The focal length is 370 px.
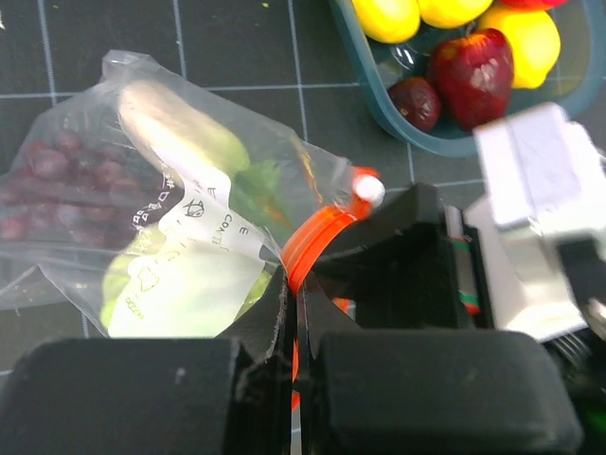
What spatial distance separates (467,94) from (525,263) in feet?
0.887

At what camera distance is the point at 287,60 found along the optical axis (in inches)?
13.65

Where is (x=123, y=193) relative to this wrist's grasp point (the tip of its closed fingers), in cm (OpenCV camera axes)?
(-14.1, -4.7, 14.6)

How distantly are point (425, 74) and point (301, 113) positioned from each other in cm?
14.2

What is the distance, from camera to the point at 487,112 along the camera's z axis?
335mm

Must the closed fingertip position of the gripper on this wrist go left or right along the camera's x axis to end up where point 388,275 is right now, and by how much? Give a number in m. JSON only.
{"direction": "right", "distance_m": 0.046}

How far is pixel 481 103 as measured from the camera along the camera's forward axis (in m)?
0.330

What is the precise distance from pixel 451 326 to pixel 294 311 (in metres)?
0.065

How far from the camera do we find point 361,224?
0.185 meters

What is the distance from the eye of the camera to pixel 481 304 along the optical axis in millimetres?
137

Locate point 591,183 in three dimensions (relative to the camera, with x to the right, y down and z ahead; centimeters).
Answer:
(7.0, -1.1, 8.9)

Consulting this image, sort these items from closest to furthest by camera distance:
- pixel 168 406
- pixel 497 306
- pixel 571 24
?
pixel 168 406, pixel 497 306, pixel 571 24

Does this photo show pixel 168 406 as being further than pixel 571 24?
No

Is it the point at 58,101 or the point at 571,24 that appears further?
the point at 571,24

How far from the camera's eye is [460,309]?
0.133 metres

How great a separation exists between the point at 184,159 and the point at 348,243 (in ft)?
0.500

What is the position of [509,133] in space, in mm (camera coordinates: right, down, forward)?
(59, -28, 106)

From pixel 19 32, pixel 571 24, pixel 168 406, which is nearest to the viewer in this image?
pixel 168 406

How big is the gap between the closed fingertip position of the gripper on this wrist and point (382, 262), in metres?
0.054

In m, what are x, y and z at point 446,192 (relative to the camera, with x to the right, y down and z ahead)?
(0.151, -0.039, 0.393)

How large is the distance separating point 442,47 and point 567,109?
0.413 ft

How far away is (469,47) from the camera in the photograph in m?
0.320

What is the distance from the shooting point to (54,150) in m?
0.293

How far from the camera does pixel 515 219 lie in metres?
0.095

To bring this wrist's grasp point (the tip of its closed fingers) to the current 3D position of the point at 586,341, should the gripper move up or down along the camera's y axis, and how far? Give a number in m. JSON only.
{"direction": "down", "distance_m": 0.027}

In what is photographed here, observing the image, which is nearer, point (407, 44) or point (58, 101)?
point (58, 101)

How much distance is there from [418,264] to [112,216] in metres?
0.245
